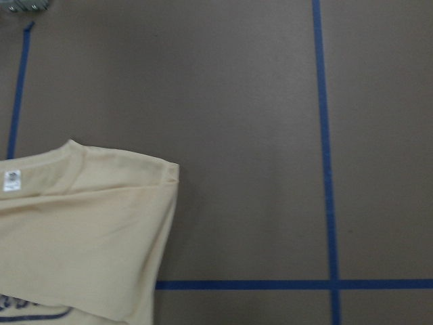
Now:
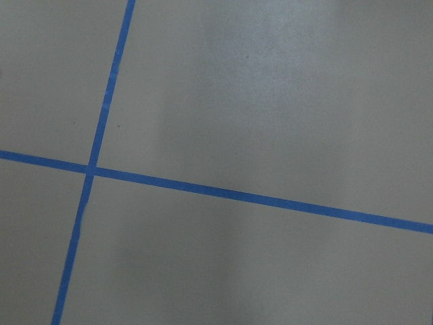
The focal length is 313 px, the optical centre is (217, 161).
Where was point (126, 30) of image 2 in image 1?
[325, 130]
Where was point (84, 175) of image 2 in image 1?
[330, 291]
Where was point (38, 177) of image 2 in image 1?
[282, 302]
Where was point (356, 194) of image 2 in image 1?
out of view
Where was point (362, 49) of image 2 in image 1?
out of view
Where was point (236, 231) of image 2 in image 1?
out of view
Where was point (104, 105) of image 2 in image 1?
[328, 212]
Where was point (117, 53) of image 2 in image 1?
[324, 154]
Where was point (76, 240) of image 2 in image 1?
out of view
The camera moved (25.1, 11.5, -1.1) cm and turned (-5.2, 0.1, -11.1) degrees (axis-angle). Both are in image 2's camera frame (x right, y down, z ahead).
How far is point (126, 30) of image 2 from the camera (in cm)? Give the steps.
In image 1: (325, 130)
Lens distortion: small
Corrected for the turn = (325, 130) rotated by (5.2, -0.1, 11.1) degrees = (332, 123)
Disparity in x = 332 - 126 = 206 px
Pixels from centre = 332 - 217 = 115 px
Depth = (focal length × move right - pixels from centre × move ahead) / disparity = (313 × 25.1 - 115 × (-1.1)) / 206 = (7856.3 - (-126.5)) / 206 = 7982.8 / 206 = 38.8 cm
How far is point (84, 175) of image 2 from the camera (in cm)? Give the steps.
In image 1: (330, 291)
Lens distortion: small
Corrected for the turn = (330, 291) rotated by (5.2, -0.1, 11.1) degrees = (302, 277)
Disparity in x = 302 - 84 = 218 px
Pixels from centre = 302 - 217 = 85 px
Depth = (focal length × move right - pixels from centre × move ahead) / disparity = (313 × 25.1 - 85 × (-1.1)) / 218 = (7856.3 - (-93.5)) / 218 = 7949.8 / 218 = 36.5 cm
